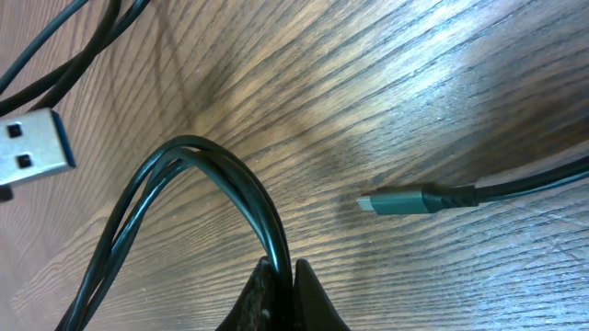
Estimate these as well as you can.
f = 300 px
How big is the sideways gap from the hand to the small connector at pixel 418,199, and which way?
4.6 centimeters to the right

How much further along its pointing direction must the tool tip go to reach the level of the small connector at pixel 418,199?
roughly 2.2 centimeters

